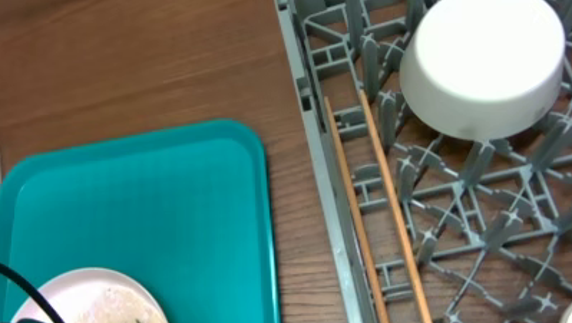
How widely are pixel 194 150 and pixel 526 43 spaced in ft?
0.987

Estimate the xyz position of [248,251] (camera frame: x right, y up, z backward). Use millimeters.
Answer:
(-35, -82, -418)

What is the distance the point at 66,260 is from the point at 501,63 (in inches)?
16.73

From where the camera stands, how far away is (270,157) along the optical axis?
1.476 feet

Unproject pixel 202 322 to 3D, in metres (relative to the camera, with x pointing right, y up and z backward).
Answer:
(-0.074, -0.143, -0.402)

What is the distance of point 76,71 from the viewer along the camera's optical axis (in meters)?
0.551

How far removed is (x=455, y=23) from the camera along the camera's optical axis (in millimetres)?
355

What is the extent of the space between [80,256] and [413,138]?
1.117 ft

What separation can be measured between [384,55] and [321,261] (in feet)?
0.640

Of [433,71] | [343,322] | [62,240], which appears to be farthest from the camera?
[62,240]

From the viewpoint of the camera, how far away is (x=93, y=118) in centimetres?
51.8

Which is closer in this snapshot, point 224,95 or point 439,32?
point 439,32

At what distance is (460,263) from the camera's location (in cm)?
37.3

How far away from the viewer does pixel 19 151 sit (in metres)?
0.524

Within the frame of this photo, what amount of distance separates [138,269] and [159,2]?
320 mm

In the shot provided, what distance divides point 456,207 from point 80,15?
498 millimetres

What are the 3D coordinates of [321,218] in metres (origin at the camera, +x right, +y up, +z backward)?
(0.031, -0.051, -0.415)

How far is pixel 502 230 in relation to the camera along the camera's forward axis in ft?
1.142

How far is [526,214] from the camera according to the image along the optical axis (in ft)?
1.222

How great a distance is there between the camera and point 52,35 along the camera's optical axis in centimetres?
58.1

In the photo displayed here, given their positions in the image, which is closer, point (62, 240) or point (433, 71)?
point (433, 71)

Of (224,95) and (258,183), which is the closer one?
(258,183)

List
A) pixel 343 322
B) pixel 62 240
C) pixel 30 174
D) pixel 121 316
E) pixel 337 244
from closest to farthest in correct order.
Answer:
pixel 337 244
pixel 343 322
pixel 121 316
pixel 62 240
pixel 30 174
